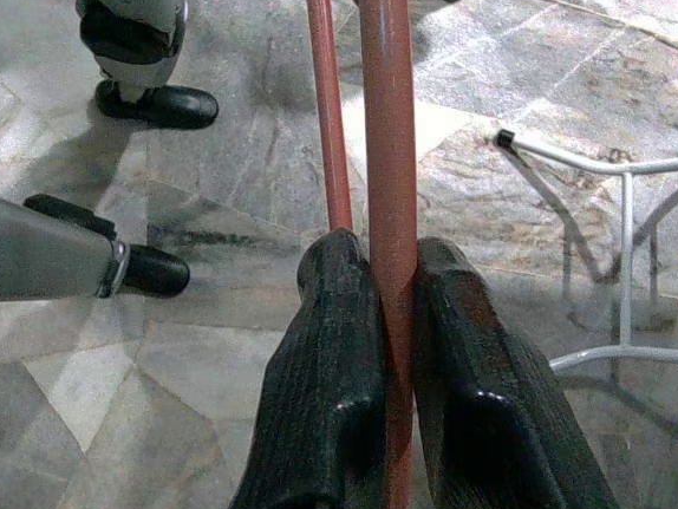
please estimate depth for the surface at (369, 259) 3.3 inches
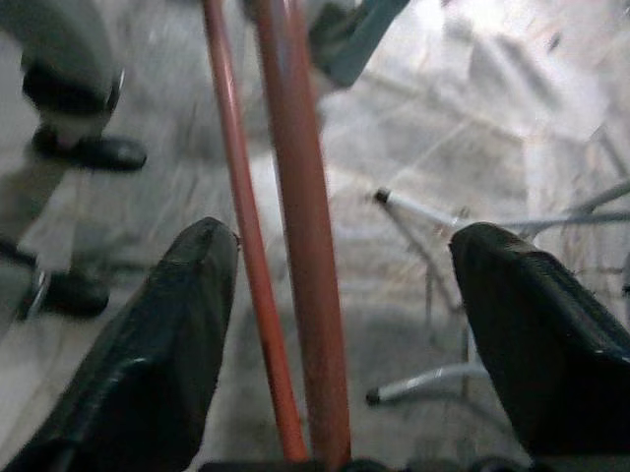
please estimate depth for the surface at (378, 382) 36.4 inches
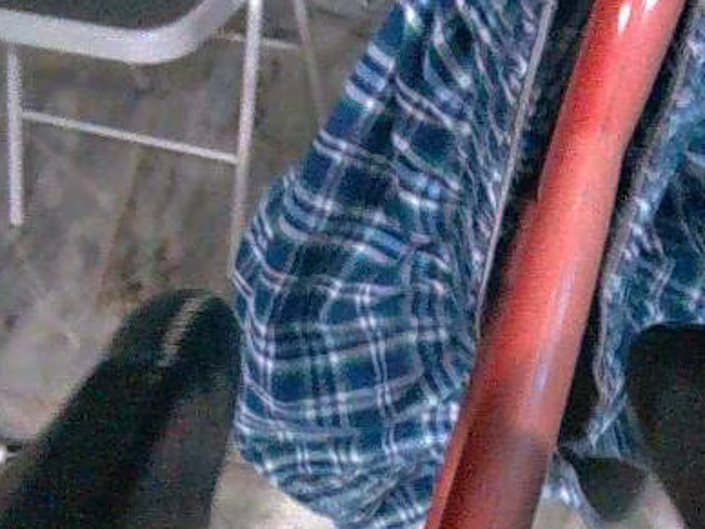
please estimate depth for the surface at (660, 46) 4.4 inches
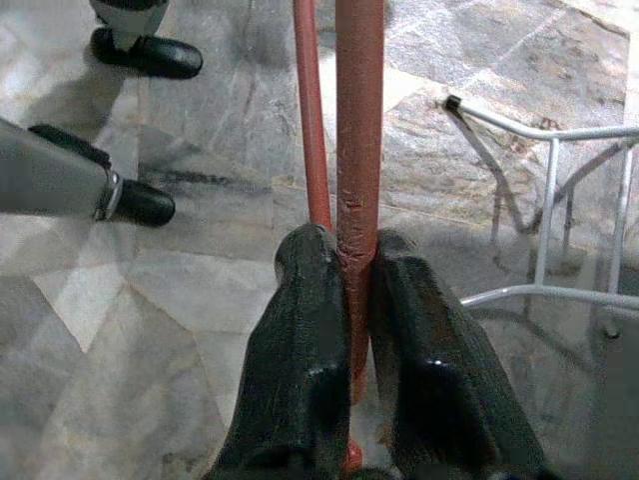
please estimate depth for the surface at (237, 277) 31.8 inches
